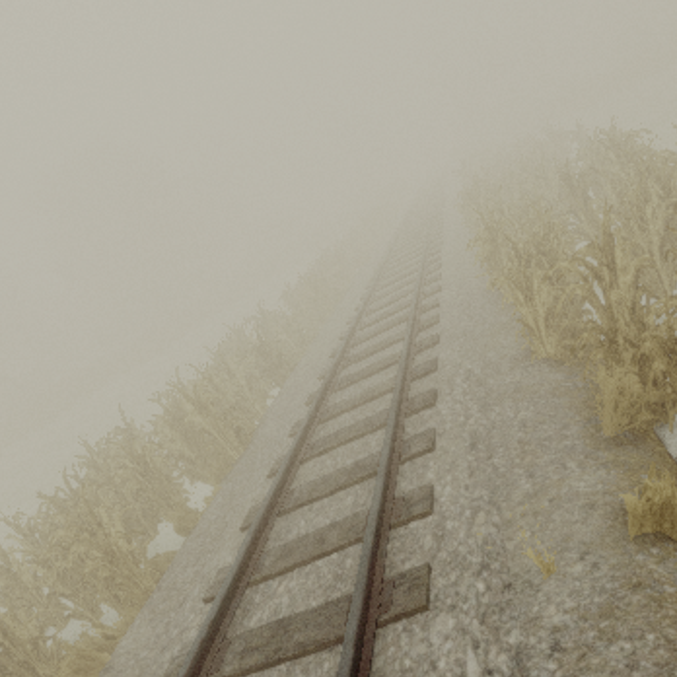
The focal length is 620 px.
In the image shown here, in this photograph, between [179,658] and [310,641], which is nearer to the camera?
[310,641]

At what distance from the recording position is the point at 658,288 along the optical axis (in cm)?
850

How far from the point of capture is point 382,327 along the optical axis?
12779 mm

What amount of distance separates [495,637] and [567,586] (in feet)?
1.99

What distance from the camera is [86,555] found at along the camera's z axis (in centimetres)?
821

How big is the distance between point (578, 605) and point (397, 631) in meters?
1.26

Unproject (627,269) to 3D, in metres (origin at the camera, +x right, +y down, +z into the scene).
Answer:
(3.33, -0.77, 7.01)

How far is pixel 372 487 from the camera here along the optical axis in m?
6.42

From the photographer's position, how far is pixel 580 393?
21.7 ft

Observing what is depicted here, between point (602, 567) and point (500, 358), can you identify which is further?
point (500, 358)

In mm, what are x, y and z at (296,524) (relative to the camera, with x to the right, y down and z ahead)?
(-436, 2025, 6570)

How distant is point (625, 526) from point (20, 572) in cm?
842

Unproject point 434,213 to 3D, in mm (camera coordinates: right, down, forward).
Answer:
(4281, -5250, 27585)

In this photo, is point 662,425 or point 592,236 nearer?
point 662,425

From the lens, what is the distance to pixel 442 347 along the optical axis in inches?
380

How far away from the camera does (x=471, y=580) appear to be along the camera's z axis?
4251 mm

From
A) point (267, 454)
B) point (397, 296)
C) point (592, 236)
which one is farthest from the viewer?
point (397, 296)

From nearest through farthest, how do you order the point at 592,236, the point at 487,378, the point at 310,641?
1. the point at 310,641
2. the point at 487,378
3. the point at 592,236
